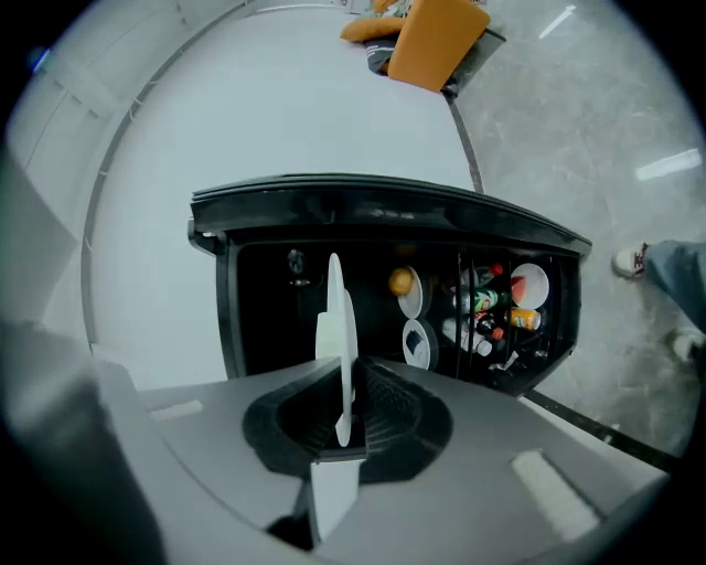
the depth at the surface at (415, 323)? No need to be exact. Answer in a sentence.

It's 422 mm away.

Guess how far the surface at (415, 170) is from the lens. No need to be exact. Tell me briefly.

687 mm or so.

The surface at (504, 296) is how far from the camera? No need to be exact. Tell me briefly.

Approximately 386 mm.

